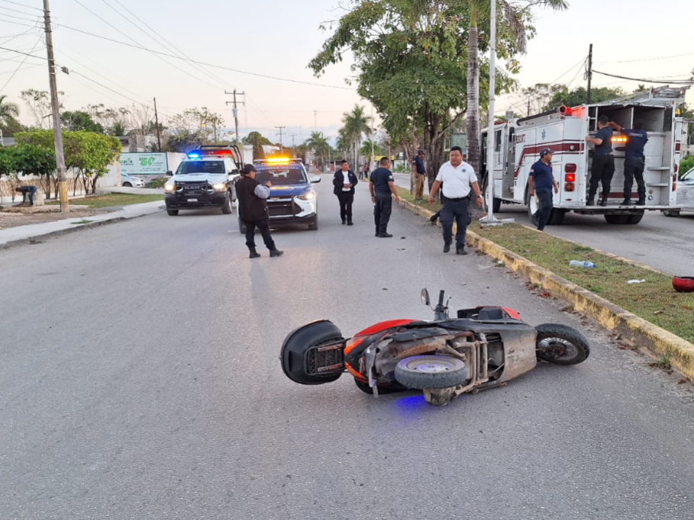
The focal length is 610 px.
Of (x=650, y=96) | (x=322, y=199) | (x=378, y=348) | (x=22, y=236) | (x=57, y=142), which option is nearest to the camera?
(x=378, y=348)

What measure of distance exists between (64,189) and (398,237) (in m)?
13.9

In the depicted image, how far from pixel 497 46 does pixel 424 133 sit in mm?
5060

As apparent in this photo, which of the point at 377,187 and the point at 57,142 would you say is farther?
the point at 57,142

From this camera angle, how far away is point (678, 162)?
12.9 meters

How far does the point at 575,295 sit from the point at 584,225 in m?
8.80

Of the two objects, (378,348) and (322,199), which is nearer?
(378,348)

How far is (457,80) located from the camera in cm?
2135

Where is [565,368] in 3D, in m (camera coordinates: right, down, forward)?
(1.67, 0.83, 4.56)

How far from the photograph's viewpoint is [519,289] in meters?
7.47

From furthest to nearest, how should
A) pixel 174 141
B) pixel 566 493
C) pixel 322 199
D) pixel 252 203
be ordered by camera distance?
pixel 174 141 → pixel 322 199 → pixel 252 203 → pixel 566 493

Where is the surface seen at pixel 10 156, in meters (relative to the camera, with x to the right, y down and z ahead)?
(-11.49, -3.55, 22.33)

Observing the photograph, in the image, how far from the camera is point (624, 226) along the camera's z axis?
1391 cm

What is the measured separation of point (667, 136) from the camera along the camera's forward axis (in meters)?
12.8

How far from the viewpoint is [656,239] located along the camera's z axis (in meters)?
11.6

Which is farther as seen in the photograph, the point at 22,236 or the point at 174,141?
the point at 174,141

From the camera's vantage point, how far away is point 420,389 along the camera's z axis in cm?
376

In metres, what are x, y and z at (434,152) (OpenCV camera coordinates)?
(3.52, -4.34, 24.51)

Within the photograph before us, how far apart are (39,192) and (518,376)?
26828 mm

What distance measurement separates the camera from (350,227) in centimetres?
1556

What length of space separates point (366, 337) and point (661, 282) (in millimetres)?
4459

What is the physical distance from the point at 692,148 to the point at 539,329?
186 feet

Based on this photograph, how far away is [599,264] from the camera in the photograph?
8.15 metres
